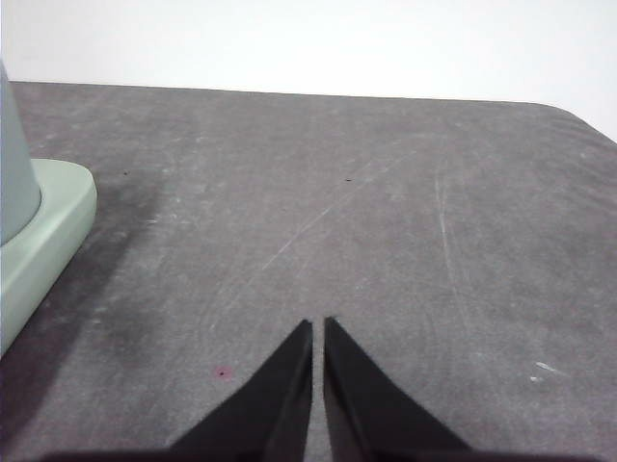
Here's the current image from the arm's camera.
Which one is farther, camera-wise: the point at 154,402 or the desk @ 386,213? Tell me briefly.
It's the desk @ 386,213.
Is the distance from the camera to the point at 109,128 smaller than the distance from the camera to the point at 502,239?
no
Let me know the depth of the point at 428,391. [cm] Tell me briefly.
Looks like 24.7 cm.
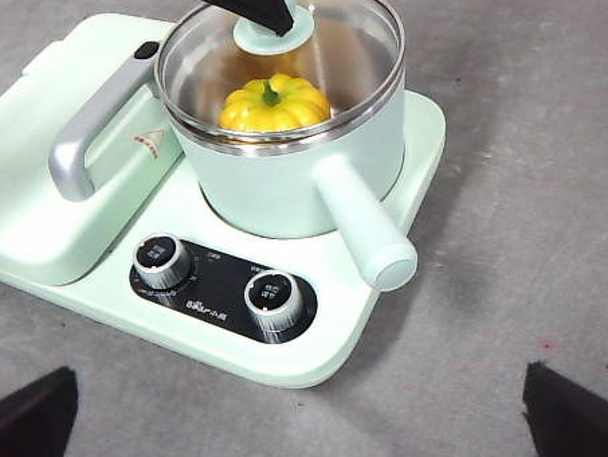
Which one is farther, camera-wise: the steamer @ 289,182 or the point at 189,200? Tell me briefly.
It's the point at 189,200.
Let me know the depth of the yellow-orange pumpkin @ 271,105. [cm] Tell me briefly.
Looks like 41.3 cm.
